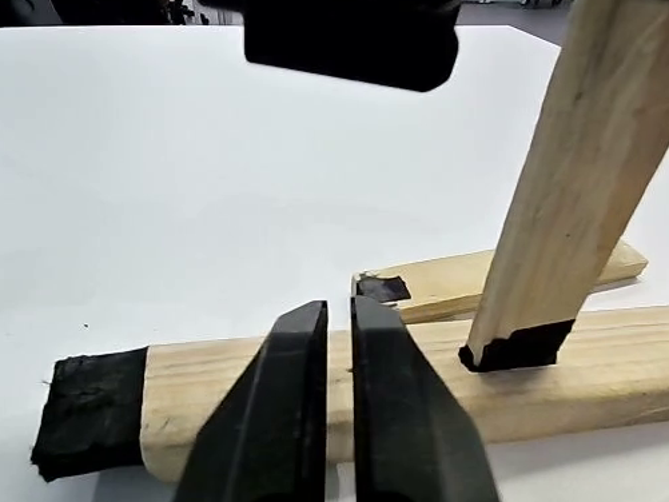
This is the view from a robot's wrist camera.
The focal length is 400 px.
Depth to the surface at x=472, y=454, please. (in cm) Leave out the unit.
5.8
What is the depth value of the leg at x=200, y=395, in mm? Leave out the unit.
105
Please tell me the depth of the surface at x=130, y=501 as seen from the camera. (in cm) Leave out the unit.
10.4
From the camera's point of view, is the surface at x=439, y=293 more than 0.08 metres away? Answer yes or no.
yes
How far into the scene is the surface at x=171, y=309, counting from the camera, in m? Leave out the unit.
0.160
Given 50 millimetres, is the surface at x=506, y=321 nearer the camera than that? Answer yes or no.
no
